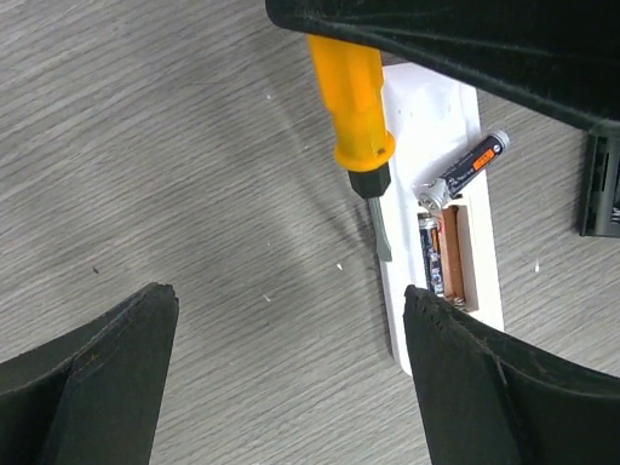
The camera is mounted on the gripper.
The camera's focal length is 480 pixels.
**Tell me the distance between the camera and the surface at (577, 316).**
9.1 inches

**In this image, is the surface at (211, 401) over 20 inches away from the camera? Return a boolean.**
false

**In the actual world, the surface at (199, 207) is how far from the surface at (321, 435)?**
4.6 inches

